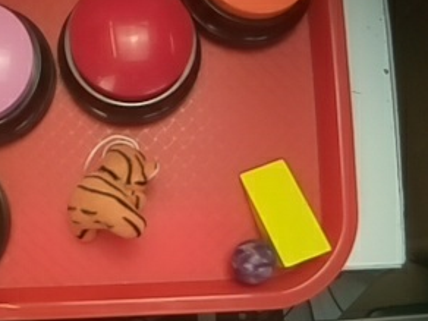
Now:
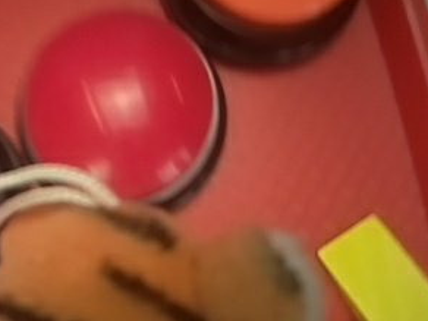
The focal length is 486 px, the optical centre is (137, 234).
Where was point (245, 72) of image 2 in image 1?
[218, 45]
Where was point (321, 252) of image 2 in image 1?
[242, 176]
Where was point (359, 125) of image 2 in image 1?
[286, 102]
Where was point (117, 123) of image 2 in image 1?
[126, 54]
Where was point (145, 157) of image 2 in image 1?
[141, 77]
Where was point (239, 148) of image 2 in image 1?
[203, 96]
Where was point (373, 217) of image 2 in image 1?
[282, 162]
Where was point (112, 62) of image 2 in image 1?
[134, 12]
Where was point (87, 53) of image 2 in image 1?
[120, 2]
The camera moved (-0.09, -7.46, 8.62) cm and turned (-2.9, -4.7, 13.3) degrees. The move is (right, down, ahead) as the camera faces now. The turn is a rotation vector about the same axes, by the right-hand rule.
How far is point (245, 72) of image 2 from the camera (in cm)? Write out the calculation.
In image 1: (218, 45)
Lens distortion: small
Without the rotation = (218, 45) rotated by (2.9, 4.7, -13.3) degrees = (211, -5)
Shift in y = -5 - 72 = -77 px
Pixels from centre = -5 - 234 = -239 px
Depth = (focal length * move down - pixels from centre * move ahead) / shift = (486 * (-7.46) - (-239) * 8.62) / (-77) = (-3625.56 - (-2060.18)) / (-77) = -1565.38 / (-77) = 20.3 cm
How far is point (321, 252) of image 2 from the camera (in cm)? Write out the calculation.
In image 1: (242, 176)
Lens distortion: small
Without the rotation = (242, 176) rotated by (2.9, 4.7, -13.3) degrees = (266, 122)
Shift in y = 122 - 252 = -130 px
Pixels from centre = 122 - 234 = -112 px
Depth = (focal length * move down - pixels from centre * move ahead) / shift = (486 * (-7.46) - (-112) * 8.62) / (-130) = (-3625.56 - (-965.44)) / (-130) = -2660.12 / (-130) = 20.5 cm
